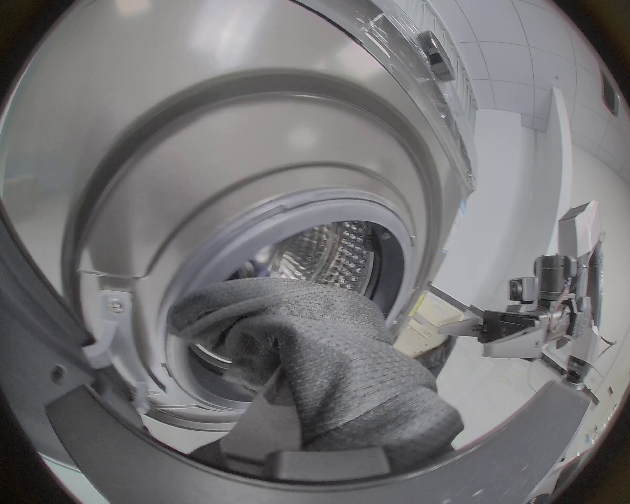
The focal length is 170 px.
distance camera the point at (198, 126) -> 5.9 centimeters
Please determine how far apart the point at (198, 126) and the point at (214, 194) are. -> 3.5 centimeters
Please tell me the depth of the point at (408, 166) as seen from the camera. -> 14.6 centimeters
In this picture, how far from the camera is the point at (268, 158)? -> 8.5 centimeters
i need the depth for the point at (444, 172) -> 17.2 centimeters
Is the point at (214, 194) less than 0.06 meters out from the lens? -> nope
